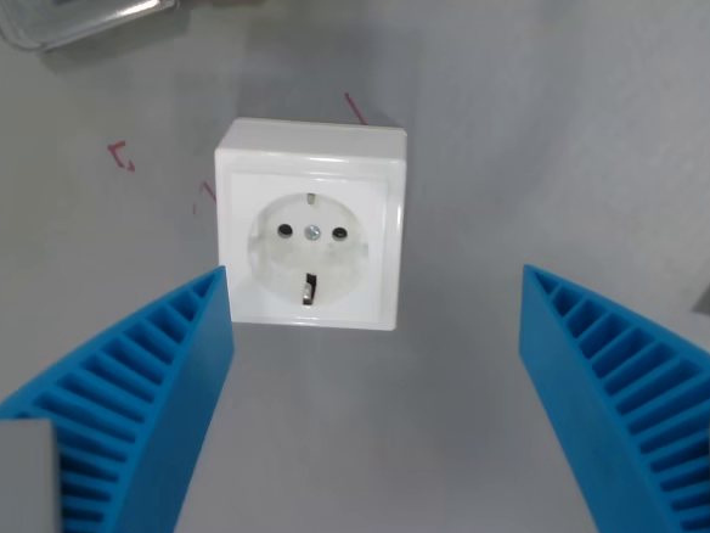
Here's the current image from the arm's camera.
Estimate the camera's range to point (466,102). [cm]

27.1 cm

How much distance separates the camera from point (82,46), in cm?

26.8 cm

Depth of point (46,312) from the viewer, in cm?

30.9 cm

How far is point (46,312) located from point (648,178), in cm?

24.7 cm

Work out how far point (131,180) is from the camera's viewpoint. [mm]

286 mm

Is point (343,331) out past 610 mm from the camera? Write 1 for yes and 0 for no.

0

